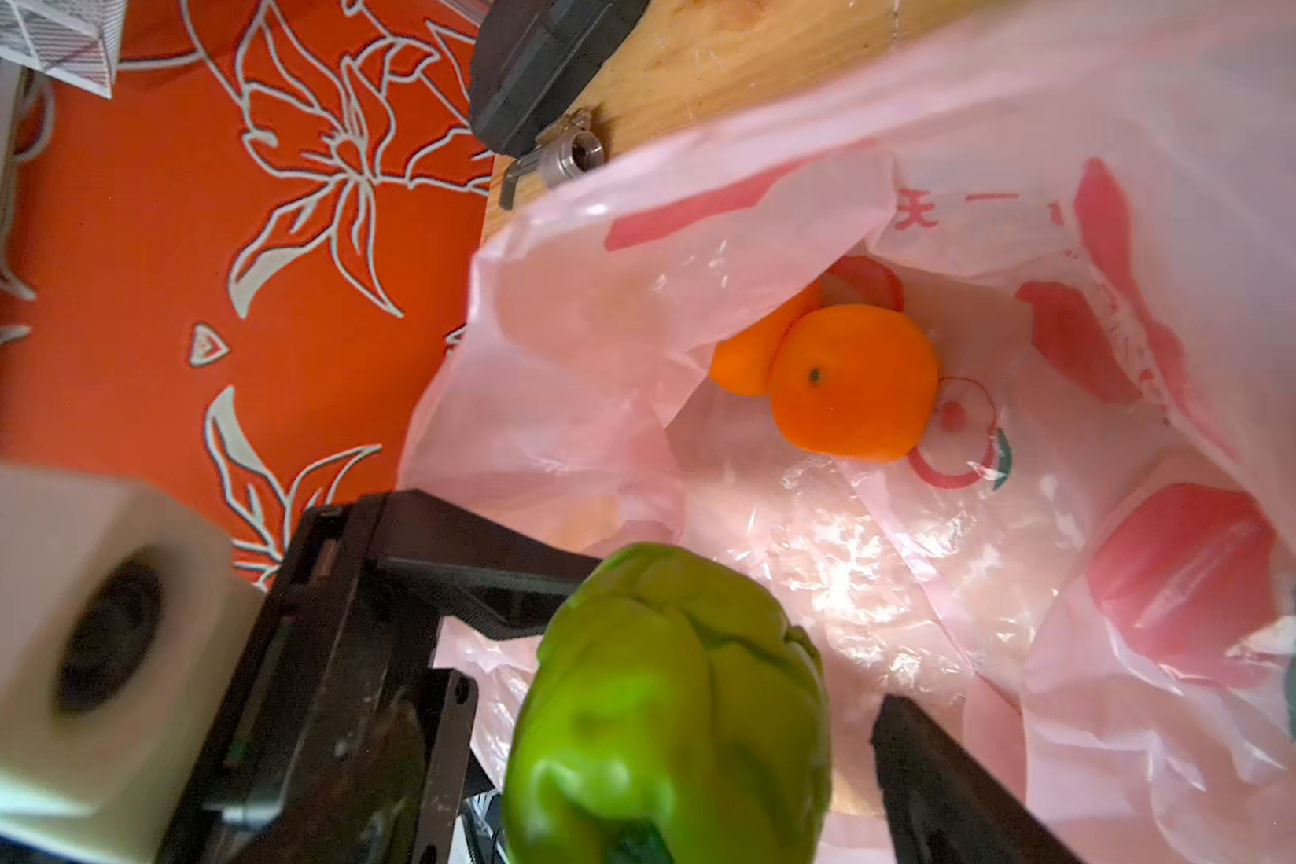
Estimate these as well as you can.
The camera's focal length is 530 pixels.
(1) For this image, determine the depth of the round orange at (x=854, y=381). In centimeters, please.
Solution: 23.1cm.
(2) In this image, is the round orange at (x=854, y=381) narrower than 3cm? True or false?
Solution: false
